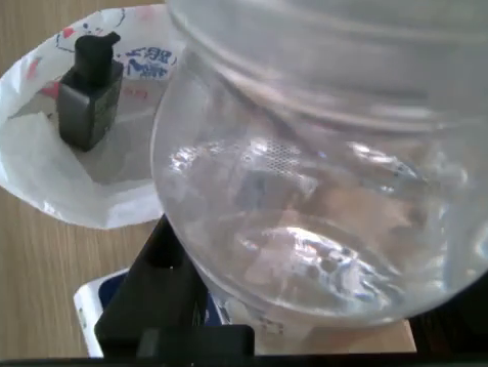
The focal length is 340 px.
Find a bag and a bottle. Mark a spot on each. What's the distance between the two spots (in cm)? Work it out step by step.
Bag: pixel (90, 188), depth ≈ 36.6 cm
Bottle: pixel (90, 83), depth ≈ 33.4 cm
Gap in the image plane ≈ 10.7 cm
Depth gap = 36.6 - 33.4 = 3.2 cm
Total distance = sqrt(gap in the image plane^2 + depth gap^2) = sqrt(10.7^2 + 3.2^2) = 11.2 cm
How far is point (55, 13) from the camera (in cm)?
41.0
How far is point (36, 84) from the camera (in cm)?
32.3
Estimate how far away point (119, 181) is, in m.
0.399
